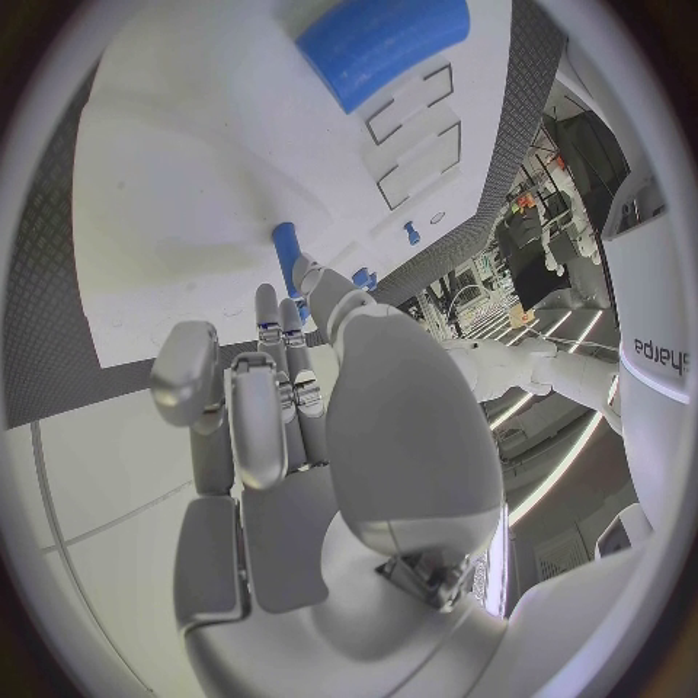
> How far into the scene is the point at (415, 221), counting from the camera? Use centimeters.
20.6 centimetres.
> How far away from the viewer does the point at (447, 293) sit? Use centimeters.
76.9 centimetres.
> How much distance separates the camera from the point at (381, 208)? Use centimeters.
16.5 centimetres.
